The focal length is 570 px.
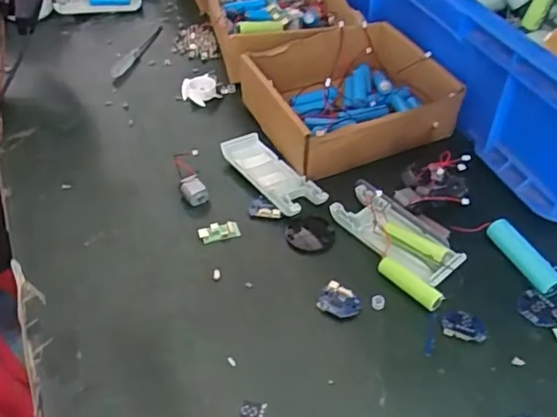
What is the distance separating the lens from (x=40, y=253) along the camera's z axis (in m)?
0.440

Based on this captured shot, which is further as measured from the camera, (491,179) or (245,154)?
(245,154)

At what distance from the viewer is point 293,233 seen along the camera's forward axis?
45.3 centimetres

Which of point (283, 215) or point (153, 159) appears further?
point (153, 159)

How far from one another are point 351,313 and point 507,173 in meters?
0.191

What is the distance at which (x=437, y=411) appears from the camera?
34.9 cm

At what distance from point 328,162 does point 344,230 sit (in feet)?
0.217

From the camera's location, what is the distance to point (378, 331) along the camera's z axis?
39.1 centimetres

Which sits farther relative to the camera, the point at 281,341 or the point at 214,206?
the point at 214,206

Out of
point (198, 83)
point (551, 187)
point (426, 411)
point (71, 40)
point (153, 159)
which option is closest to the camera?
point (426, 411)

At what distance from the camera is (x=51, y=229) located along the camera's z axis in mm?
460

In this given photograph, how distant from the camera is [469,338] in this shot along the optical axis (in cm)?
38.5

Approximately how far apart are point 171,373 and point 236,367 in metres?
0.042

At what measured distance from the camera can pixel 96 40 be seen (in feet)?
2.201

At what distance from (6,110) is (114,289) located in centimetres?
28.5

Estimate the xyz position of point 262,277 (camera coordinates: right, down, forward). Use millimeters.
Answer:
(-12, 51, 425)

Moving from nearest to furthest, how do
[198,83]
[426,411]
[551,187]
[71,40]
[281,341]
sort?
[426,411], [281,341], [551,187], [198,83], [71,40]

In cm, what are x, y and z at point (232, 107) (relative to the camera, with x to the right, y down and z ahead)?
(-4.6, -10.2, 57.7)

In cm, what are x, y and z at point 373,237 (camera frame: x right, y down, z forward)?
(7.4, 2.3, 44.4)

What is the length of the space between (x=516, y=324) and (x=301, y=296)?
0.149m

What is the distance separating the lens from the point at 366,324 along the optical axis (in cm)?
39.5

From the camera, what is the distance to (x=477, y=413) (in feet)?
1.145

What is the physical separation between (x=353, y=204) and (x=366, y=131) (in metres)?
0.063
